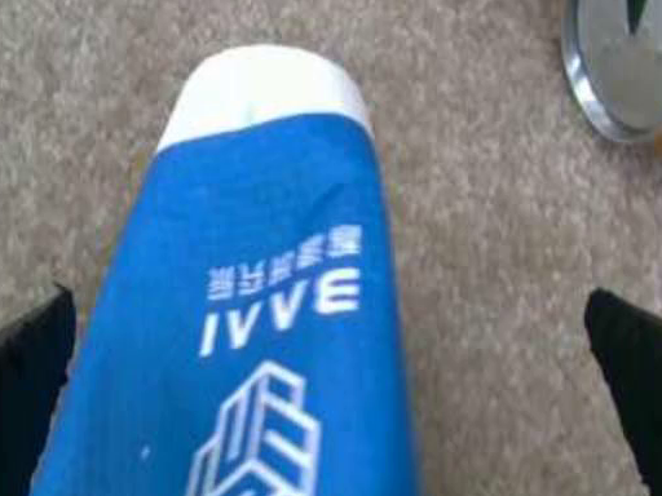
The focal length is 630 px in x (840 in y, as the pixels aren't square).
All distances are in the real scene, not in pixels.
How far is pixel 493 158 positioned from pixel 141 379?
0.458ft

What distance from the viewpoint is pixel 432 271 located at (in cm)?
20.4

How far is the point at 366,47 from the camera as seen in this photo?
231mm

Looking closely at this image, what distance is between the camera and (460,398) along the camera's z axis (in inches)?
7.52

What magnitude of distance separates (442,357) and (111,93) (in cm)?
12.5

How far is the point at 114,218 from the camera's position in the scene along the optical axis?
0.191m

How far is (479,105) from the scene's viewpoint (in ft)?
0.756

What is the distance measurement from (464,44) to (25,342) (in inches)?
7.19

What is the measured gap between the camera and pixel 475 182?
0.219 metres

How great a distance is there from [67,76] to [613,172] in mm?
189

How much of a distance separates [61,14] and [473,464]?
0.174 meters

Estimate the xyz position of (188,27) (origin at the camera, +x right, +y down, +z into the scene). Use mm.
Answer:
(-50, -57, 221)

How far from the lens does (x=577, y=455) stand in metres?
0.192

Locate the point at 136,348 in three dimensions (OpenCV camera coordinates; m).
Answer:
(-0.044, 0.017, 0.137)

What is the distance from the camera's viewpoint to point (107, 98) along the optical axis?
0.675 ft

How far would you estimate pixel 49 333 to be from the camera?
0.366 feet

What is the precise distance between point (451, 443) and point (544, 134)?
95 millimetres

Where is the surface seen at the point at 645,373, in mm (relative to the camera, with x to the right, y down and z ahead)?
(54, 16, 111)
